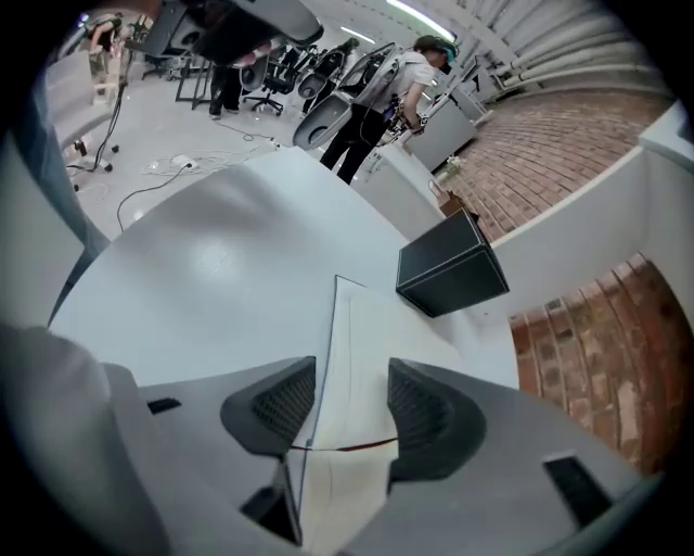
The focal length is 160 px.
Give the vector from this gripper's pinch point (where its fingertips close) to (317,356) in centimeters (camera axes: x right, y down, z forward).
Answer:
(-1.9, 0.7, 1.1)

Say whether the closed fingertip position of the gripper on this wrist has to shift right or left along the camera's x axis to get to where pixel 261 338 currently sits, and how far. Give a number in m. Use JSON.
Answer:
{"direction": "left", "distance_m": 0.055}

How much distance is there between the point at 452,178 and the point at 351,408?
179.5 cm

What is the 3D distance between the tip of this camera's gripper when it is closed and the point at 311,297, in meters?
0.06

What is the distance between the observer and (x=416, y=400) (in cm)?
7.4

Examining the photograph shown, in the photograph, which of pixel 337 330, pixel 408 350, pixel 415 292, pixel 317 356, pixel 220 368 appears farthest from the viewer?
pixel 415 292

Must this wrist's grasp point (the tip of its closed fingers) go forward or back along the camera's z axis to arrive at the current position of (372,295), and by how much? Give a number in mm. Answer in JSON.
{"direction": "forward", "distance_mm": 72}

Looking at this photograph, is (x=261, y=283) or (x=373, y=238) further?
(x=373, y=238)

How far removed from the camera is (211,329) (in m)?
0.09

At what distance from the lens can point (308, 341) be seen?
11.9cm

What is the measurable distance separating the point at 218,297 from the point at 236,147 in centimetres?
177.8

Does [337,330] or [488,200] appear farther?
[488,200]

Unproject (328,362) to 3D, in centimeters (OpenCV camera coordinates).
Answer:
(-1.8, 6.6, 12.0)

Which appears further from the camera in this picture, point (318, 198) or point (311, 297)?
point (318, 198)

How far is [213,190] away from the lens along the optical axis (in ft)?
0.39

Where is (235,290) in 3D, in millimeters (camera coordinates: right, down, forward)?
(-83, 9, 104)

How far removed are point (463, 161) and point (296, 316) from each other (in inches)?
79.60

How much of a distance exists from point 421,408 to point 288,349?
0.09 meters

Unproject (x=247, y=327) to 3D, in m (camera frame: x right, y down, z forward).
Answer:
(-0.071, 0.034, 0.099)

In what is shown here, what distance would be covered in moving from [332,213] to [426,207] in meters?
0.67

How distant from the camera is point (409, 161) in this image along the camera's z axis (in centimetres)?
93.9

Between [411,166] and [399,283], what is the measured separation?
99.4 centimetres

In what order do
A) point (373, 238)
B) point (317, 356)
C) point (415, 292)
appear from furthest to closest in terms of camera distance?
point (373, 238)
point (415, 292)
point (317, 356)

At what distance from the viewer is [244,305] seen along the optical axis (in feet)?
0.34

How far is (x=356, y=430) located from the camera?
4.04 inches

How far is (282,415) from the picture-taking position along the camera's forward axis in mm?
70

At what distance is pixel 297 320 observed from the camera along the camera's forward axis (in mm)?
122
